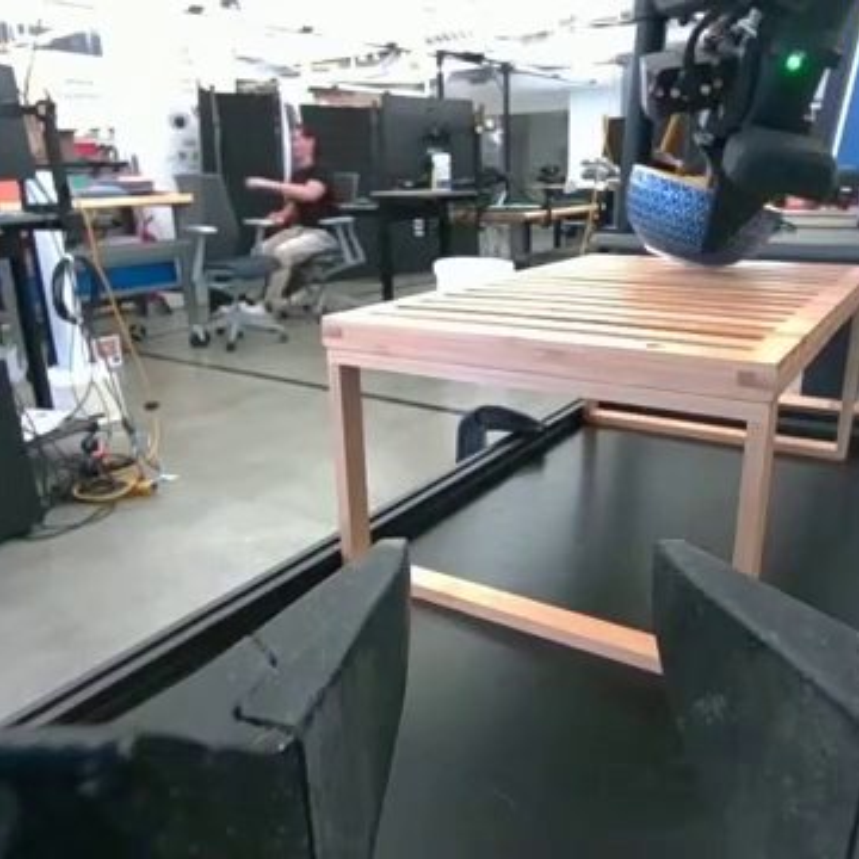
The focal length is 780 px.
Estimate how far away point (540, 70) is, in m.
4.939
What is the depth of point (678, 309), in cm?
45.6
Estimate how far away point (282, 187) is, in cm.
443.4
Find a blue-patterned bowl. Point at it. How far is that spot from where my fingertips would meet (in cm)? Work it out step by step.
Where the fingertips would meet: at (534, 572), depth: about 11.0 cm
Blue-patterned bowl: at (671, 199), depth: about 56.7 cm
Ahead = object depth - fingertip depth = 56.7 - 11.0 = 45.7 cm
Right of the fingertips: about 14.4 cm
Down from the fingertips: about -19.4 cm
Total distance = sqrt(ahead^2 + right^2 + down^2) = sqrt(45.7^2 + 14.4^2 + (-19.4)^2) = 51.7 cm
